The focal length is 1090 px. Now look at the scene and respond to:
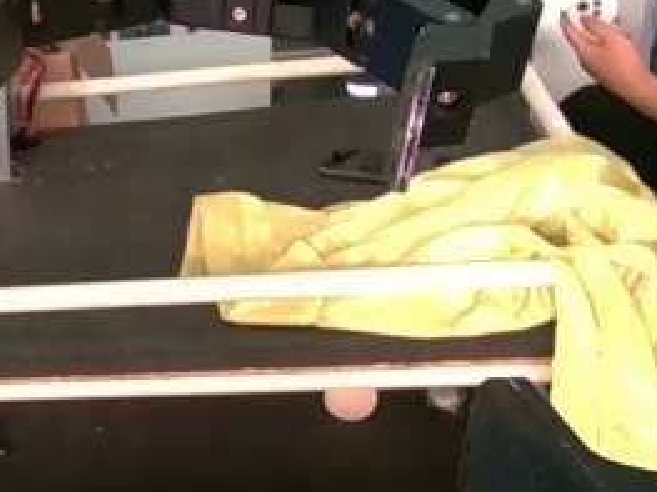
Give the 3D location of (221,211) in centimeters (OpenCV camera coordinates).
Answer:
(-12.5, -4.0, 126.4)

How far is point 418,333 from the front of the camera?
1136 millimetres

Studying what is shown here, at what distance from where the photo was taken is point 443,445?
60.86 inches

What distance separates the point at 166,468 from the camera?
1475 mm

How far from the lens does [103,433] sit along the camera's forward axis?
5.055ft

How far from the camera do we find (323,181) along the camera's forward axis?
1.457 metres

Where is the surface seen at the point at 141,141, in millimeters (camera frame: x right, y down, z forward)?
(-275, -155, 1601)

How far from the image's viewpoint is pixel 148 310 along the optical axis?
45.70 inches

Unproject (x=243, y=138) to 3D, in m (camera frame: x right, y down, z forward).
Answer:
(-0.126, -0.153, 1.597)

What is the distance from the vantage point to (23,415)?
5.121 feet

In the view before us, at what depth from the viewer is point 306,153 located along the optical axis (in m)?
1.536

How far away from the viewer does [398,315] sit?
1.129 metres

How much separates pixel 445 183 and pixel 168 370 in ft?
1.184
